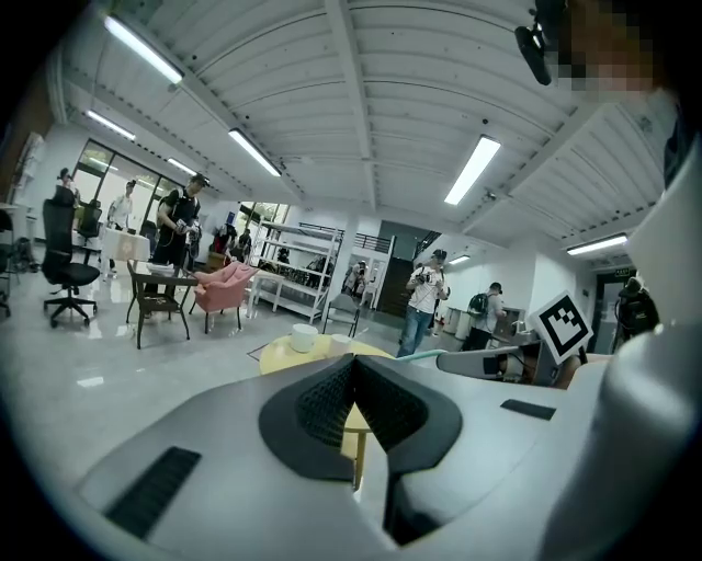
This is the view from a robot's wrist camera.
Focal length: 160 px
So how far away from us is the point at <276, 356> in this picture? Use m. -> 0.53
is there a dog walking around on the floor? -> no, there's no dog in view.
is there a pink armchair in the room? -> yes, there's a pink armchair on the left side of the room.
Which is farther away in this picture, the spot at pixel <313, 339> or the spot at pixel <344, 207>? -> spot at pixel <344, 207>
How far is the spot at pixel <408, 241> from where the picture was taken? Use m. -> 4.93
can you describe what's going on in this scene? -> a gripper is in the foreground of a big, bright room with a white ceiling and long strip lights. several people are standing around among chairs, tables and white shelving. just past the gripper there's a yellow table with white cups on it.
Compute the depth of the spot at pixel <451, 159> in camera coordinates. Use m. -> 1.77
